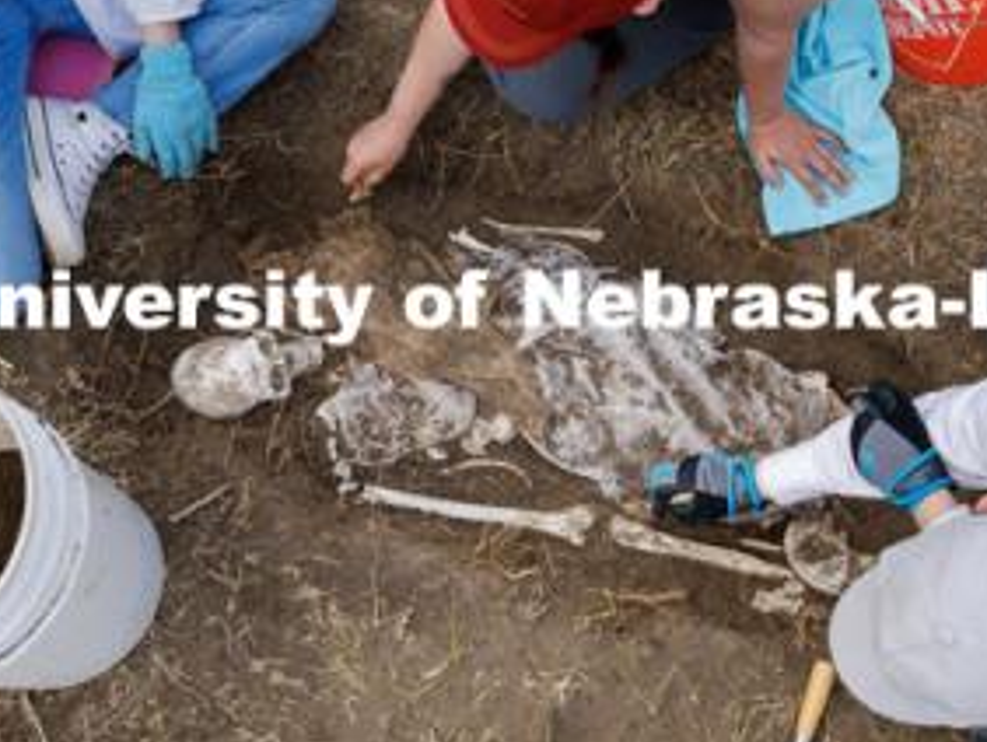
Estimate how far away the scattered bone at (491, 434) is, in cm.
257.6
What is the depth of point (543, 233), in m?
2.760
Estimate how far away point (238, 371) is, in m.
2.512
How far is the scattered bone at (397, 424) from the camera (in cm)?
254.7
